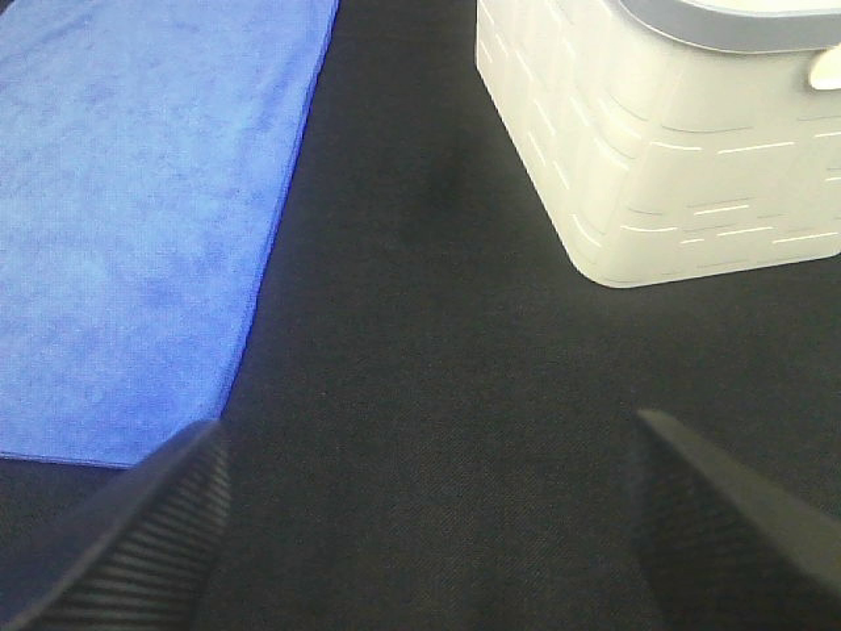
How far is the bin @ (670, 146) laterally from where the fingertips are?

Right 13.5 cm.

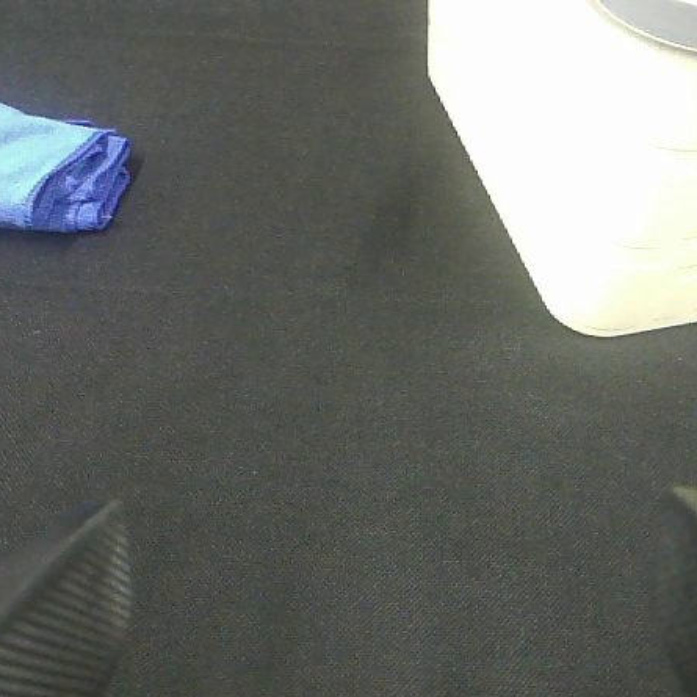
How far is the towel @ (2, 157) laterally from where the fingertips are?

Left 22.1 cm.

